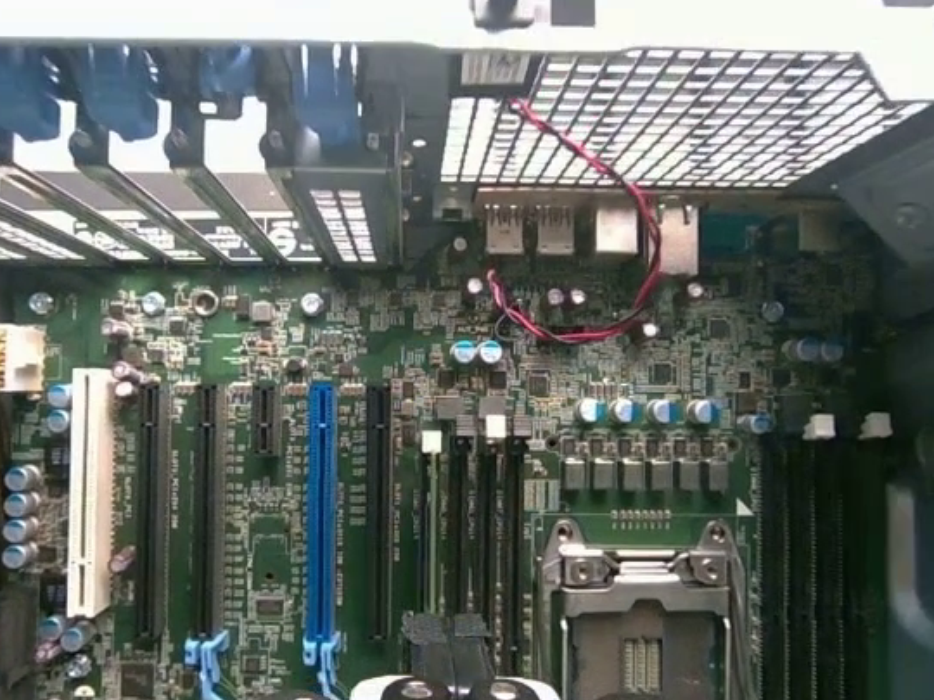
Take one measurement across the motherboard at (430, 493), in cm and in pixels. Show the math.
Physical size ≈ 27.7 cm
Endpoints: (13, 518), (771, 473)
Size in the image = sqrt((771 - 13)^2 + (518 - 473)^2) = 759 px
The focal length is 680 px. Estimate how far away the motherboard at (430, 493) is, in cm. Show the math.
Distance from the camera = focal length * physical size / size in the image = 680 * 27.7 / 759 = 24.8 cm
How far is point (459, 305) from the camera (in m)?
0.253
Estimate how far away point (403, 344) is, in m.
0.253
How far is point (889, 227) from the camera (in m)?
0.199
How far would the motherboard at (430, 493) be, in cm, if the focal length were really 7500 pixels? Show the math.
Distance from the camera = focal length * physical size / size in the image = 7500 * 27.7 / 759 = 273.7 cm
